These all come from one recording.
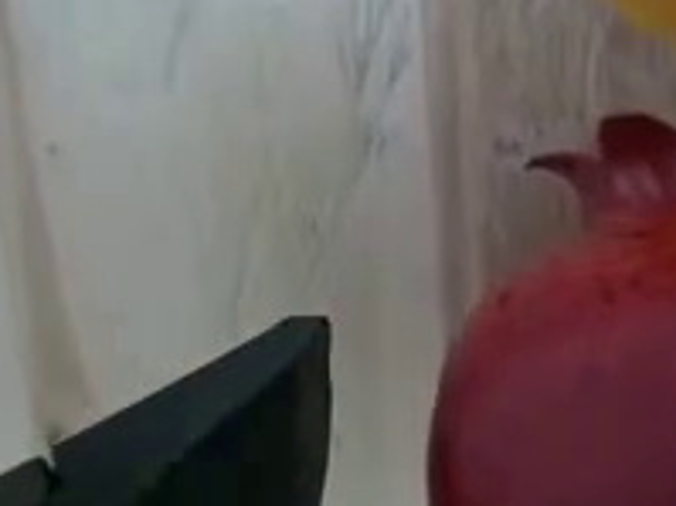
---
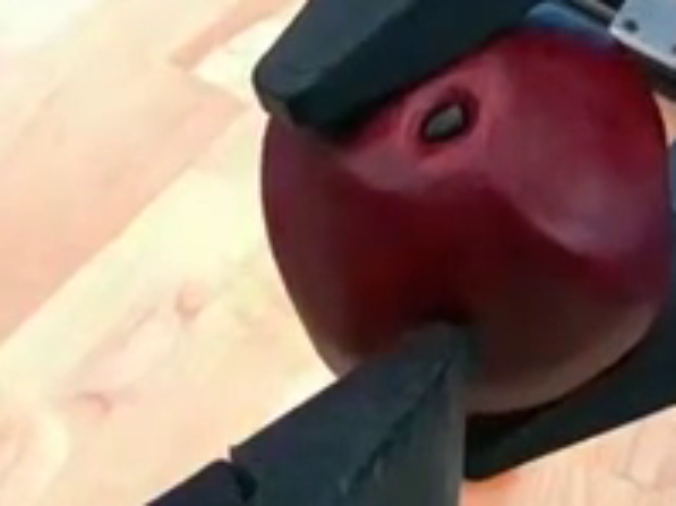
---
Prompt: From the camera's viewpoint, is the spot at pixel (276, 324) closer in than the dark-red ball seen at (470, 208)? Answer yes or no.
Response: No

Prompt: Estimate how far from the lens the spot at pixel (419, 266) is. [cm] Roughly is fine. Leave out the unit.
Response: 11

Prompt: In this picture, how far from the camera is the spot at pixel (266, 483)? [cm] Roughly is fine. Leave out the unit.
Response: 7

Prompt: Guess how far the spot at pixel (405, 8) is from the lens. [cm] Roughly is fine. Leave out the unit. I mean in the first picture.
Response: 11

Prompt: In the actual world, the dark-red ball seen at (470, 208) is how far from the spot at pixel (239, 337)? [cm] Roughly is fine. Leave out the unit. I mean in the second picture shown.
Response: 35

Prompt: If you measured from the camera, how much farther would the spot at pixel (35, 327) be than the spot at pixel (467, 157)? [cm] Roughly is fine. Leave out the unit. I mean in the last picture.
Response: 33

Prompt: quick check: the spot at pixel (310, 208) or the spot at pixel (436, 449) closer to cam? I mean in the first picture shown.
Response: spot at pixel (436, 449)

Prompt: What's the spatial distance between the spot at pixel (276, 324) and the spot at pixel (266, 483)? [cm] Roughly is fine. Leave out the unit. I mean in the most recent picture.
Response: 38

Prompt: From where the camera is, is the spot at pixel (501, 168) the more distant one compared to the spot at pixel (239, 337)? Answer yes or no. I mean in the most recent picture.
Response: No

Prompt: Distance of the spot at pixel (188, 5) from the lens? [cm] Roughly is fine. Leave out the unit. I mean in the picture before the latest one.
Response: 11

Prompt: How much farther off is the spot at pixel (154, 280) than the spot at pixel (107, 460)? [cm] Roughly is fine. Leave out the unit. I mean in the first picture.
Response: 4

